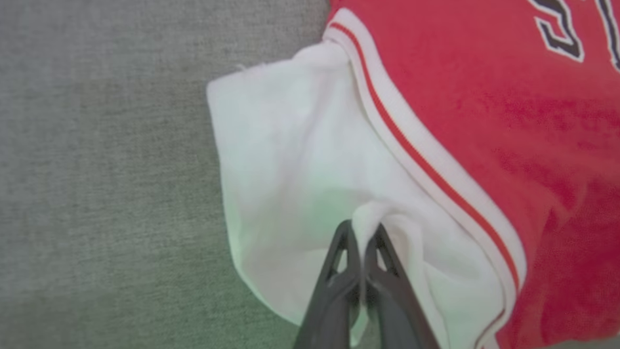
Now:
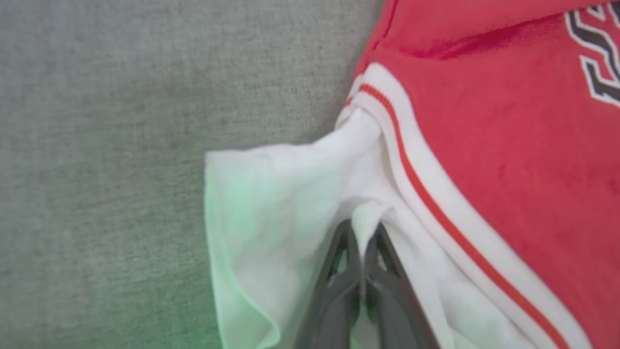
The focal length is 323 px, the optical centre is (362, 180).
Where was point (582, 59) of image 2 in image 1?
[537, 20]
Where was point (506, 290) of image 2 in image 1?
[457, 199]
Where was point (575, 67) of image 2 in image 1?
[530, 25]
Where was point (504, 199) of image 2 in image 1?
[461, 128]
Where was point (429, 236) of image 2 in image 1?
[394, 153]
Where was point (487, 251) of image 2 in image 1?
[443, 168]
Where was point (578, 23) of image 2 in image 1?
out of view
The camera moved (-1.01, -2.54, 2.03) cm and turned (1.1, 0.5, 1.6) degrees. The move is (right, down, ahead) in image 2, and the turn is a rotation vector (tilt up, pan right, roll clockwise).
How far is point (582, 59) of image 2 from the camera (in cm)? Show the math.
Same point in image 1: (537, 20)
Lens distortion: too large to triangulate
Estimated depth ~ 12.5 cm
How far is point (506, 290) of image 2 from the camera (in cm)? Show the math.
Same point in image 1: (457, 199)
Lens distortion: small
Without the rotation = (457, 199) rotated by (-1.1, -0.5, -1.6) degrees = (455, 203)
Parallax in y = 203 - 290 = -87 px
Pixels from centre = 203 - 180 = 23 px
Depth = (focal length * move down - pixels from centre * move ahead) / parallax = (323 * (-2.54) - 23 * 2.03) / (-87) = (-820.42 - 46.69) / (-87) = -867.11 / (-87) = 10.0 cm
